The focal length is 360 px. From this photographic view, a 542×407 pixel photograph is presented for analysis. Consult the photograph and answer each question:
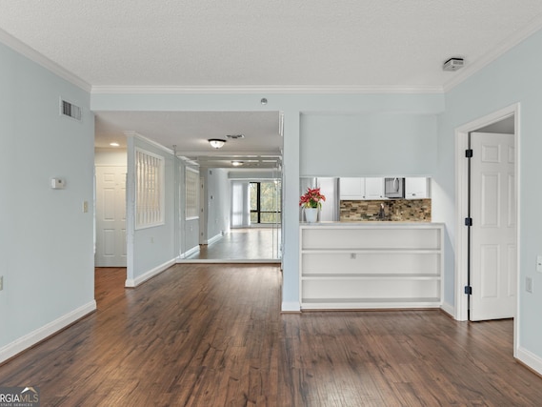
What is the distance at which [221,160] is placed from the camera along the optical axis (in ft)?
26.5

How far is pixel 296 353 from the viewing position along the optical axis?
316cm

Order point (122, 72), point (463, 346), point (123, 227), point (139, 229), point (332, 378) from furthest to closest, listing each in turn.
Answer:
point (123, 227) → point (139, 229) → point (122, 72) → point (463, 346) → point (332, 378)

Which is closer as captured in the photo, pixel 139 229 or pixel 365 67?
pixel 365 67

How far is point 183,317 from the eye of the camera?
421 cm

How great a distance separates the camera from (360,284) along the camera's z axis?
14.9 ft

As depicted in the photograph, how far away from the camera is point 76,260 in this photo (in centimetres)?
421

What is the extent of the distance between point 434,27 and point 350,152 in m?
1.94

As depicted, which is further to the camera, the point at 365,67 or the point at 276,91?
the point at 276,91

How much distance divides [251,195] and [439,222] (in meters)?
12.2

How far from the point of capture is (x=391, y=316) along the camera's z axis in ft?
13.6

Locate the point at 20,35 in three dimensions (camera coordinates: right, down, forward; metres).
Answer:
(-2.13, -1.43, 3.11)

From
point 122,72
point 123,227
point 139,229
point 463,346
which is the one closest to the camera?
point 463,346

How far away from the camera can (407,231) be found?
4.59 m

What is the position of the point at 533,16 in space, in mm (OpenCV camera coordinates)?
(2024, -1437, 2663)

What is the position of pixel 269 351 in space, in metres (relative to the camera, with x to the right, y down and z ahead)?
(-0.01, 1.33, 3.21)

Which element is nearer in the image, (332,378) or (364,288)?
(332,378)

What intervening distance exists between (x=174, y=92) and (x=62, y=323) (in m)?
2.90

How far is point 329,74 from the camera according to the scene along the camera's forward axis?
12.9ft

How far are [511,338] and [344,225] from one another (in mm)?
2067

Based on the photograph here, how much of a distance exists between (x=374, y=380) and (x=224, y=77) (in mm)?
3370

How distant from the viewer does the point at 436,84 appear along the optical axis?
425 cm

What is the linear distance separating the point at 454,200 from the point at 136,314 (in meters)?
4.03
